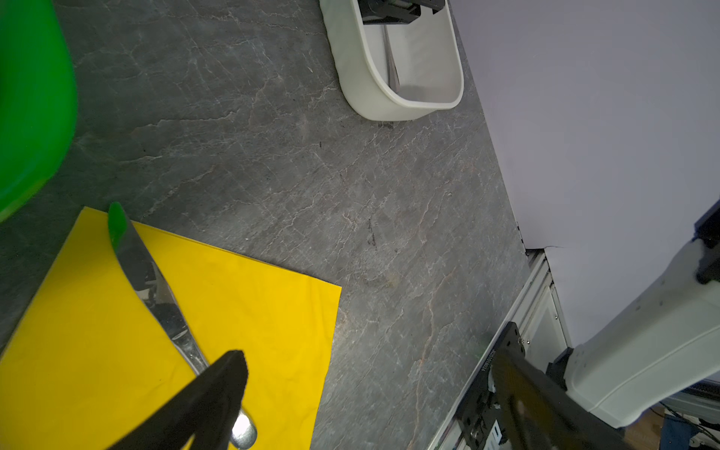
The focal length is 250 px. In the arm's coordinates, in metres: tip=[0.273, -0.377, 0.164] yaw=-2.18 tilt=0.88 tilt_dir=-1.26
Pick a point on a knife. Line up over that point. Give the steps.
Knife: pixel (146, 278)
Spot straight below the gripper: (257, 318)
Error right in the image: about -0.074 m
Error up in the image: about 0.030 m
Image right, in the arm's axes = (cos(yaw), sin(yaw)) = (cos(-2.18), sin(-2.18)) = (-0.572, -0.820)
Image up, in the arm's axes = (-sin(yaw), cos(yaw)) = (0.820, -0.572)
Move = error right * image right + error up * image up = -0.074 * (-0.572, -0.820) + 0.030 * (0.820, -0.572) = (0.067, 0.044) m
Target = tip + move = (0.273, -0.377) + (0.067, 0.044) = (0.340, -0.333) m
Distance to move = sqrt(0.067^2 + 0.044^2) = 0.080 m
Lined up before moving (within 0.02 m)? 0.080 >= 0.02, so no
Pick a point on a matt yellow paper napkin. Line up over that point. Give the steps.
Matt yellow paper napkin: pixel (93, 366)
Spot straight below the gripper: (257, 318)
Error right in the image: about -0.092 m
Error up in the image: about -0.018 m
Image right, in the arm's axes = (cos(yaw), sin(yaw)) = (cos(-2.18), sin(-2.18)) = (-0.572, -0.820)
Image up, in the arm's axes = (-sin(yaw), cos(yaw)) = (0.820, -0.572)
Move = error right * image right + error up * image up = -0.092 * (-0.572, -0.820) + (-0.018) * (0.820, -0.572) = (0.038, 0.086) m
Target = tip + move = (0.273, -0.377) + (0.038, 0.086) = (0.311, -0.291) m
Distance to move = sqrt(0.038^2 + 0.086^2) = 0.094 m
Lined up before moving (within 0.02 m)? 0.094 >= 0.02, so no
